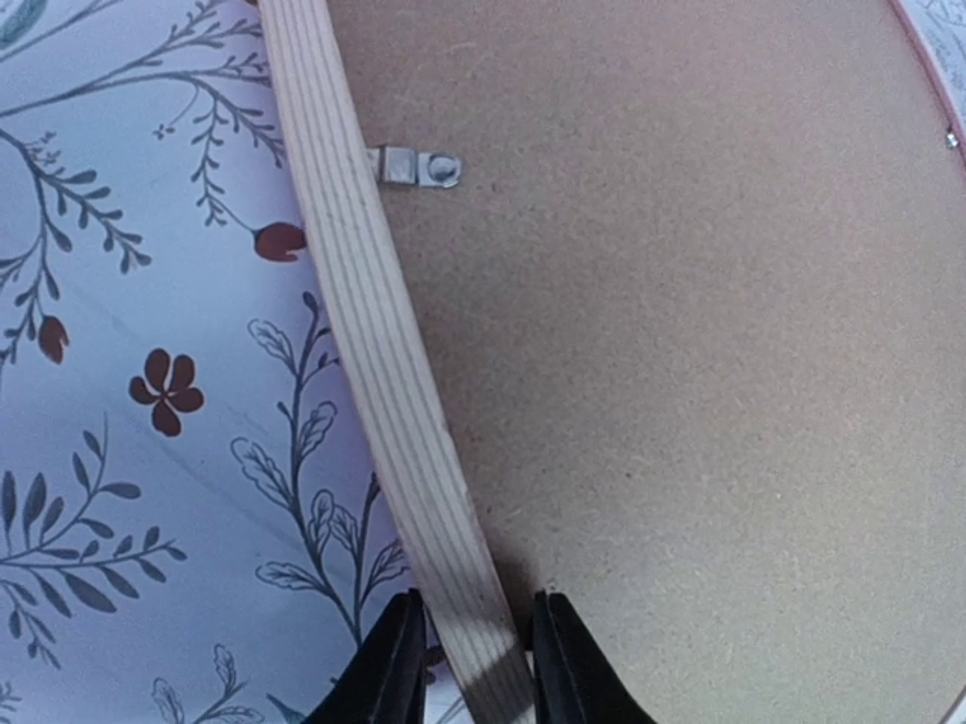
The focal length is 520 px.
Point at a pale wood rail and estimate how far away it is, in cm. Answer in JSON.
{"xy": [370, 317], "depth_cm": 9.1}
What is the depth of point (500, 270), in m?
0.110
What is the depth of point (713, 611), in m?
0.113
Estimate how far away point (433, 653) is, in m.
0.100
